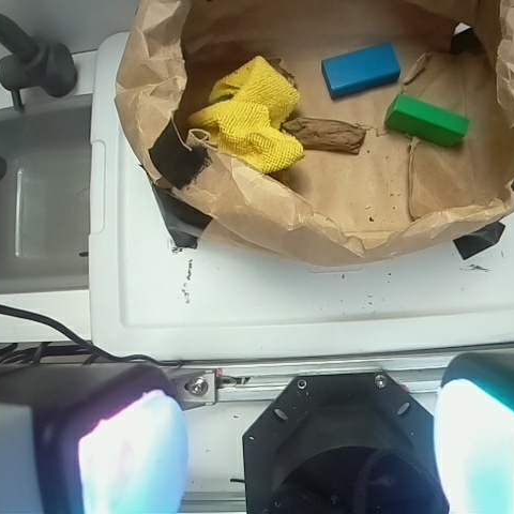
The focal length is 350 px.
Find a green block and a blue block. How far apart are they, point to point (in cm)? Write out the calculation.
Green block: at (412, 117), depth ≈ 26.5 cm
Blue block: at (367, 69), depth ≈ 28.6 cm
Difference in the image plane ≈ 5.7 cm
Depth difference = 28.6 − 26.5 = 2.1 cm
Total distance = √(difference in the image plane² + depth difference²) = √(5.7² + 2.1²) = 6.1 cm
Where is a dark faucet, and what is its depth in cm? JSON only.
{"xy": [36, 63], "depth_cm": 28.4}
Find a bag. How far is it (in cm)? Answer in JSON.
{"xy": [407, 195], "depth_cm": 29.0}
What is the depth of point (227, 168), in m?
0.17
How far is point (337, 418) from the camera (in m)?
0.24
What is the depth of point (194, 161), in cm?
17.2
